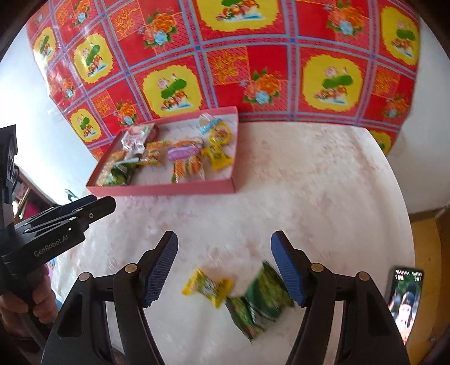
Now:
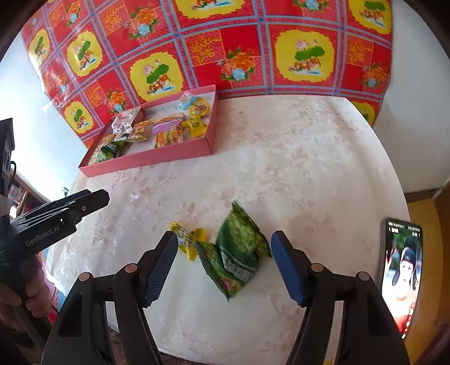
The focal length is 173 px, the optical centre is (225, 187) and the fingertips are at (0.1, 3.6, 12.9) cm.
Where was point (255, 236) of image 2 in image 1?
[282, 293]
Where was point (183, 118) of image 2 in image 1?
[202, 144]
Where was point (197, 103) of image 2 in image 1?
[217, 127]
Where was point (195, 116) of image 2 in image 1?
[216, 145]
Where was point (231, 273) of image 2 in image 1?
[258, 325]
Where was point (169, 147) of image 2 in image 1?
[189, 183]
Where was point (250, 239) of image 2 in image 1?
[277, 296]
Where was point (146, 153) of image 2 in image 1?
[162, 186]
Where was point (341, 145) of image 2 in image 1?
[362, 189]
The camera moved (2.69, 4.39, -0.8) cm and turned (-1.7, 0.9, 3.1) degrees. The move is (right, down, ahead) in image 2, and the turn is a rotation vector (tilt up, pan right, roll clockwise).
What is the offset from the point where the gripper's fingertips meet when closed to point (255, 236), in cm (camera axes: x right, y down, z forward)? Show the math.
In image 1: (282, 293)
Lens distortion: too large to triangulate
Estimated depth ≈ 13.0 cm
Right of the camera ≈ 2.4 cm
Down from the camera ≈ 3.9 cm
From the fingertips = (right, down, depth) − fingertips = (2.4, 3.9, 13.0) − (0.1, 3.6, 12.9) = (2.3, 0.3, 0.1) cm
If I closed now, would that point be between the fingertips? maybe
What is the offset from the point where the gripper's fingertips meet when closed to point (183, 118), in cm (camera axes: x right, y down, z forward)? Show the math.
In image 1: (202, 144)
Lens distortion: too large to triangulate
Estimated depth ≈ 26.7 cm
Right of the camera ≈ -7.1 cm
Down from the camera ≈ -11.6 cm
From the fingertips = (right, down, depth) − fingertips = (-7.1, -11.6, 26.7) − (0.1, 3.6, 12.9) = (-7.2, -15.2, 13.8) cm
If I closed now, would that point be between the fingertips? no
